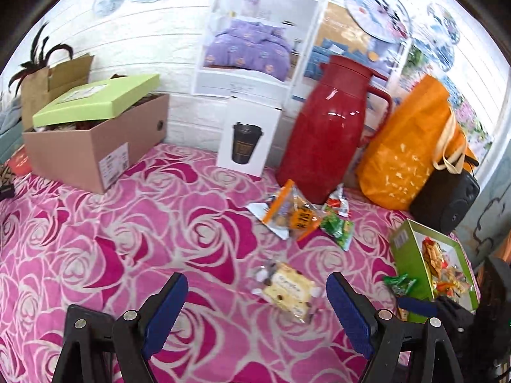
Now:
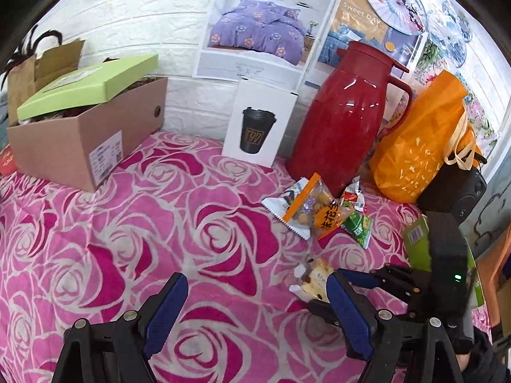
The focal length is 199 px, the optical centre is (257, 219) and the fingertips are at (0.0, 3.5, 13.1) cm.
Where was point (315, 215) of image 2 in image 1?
[291, 217]
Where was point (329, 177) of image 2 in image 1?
[315, 185]
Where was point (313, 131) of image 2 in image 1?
[298, 142]
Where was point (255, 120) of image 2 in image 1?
[244, 134]
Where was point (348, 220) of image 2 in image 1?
[328, 224]
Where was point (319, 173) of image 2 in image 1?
[295, 180]
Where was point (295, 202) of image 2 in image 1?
[273, 206]
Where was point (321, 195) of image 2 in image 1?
[295, 199]
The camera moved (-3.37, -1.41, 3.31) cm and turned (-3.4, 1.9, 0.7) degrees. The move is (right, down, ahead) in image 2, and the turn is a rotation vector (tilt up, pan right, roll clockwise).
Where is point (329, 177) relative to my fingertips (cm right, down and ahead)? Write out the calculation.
Match in image 1: (315, 185)
Lens distortion: too large to triangulate
Depth ≈ 33.4 cm
Right of the camera ≈ 12.9 cm
Down from the camera ≈ -7.5 cm
From the fingertips = (right, down, depth) − fingertips = (12.9, -7.5, 33.4) − (0.0, 3.5, 13.1) = (12.9, -11.0, 20.3) cm
Would closing now pinch that exact spot? no
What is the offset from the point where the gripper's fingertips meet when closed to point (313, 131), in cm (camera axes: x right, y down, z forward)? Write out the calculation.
Match in image 1: (298, 142)
Lens distortion: too large to triangulate
Depth ≈ 30.1 cm
Right of the camera ≈ 9.4 cm
Down from the camera ≈ -14.9 cm
From the fingertips = (right, down, depth) − fingertips = (9.4, -14.9, 30.1) − (0.0, 3.5, 13.1) = (9.4, -18.4, 17.0) cm
Would closing now pinch that exact spot? no
